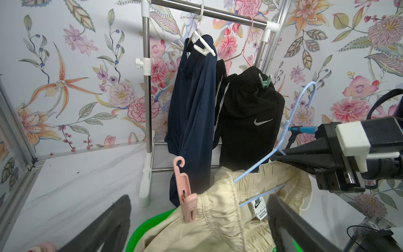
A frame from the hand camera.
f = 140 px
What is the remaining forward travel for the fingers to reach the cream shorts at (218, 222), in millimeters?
about 49 millimeters
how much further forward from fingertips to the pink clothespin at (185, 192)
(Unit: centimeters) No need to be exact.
about 6 centimeters
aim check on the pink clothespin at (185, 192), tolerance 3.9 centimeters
no
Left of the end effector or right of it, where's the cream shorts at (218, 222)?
right
